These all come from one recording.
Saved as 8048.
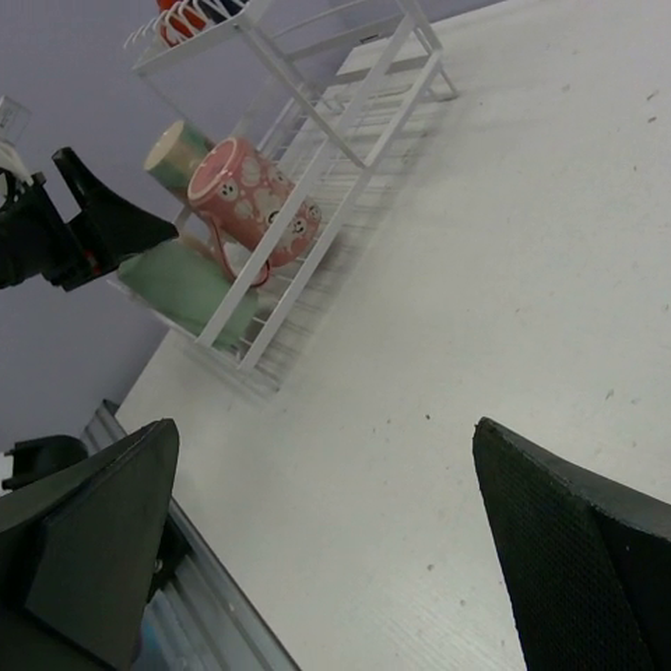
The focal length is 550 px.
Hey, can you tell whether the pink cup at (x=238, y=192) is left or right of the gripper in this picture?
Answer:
left
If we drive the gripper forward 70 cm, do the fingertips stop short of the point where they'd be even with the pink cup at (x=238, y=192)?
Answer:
nope
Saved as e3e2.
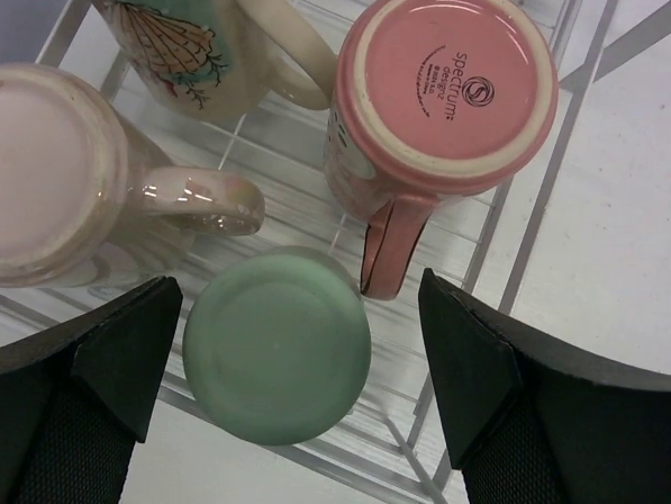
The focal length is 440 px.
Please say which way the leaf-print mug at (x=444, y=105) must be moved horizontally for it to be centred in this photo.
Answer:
left
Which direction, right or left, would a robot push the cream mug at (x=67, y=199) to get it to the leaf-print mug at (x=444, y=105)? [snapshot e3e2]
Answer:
right
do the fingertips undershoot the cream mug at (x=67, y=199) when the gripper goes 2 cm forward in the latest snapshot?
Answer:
yep
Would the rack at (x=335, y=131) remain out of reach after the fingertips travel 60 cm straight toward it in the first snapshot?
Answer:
nope
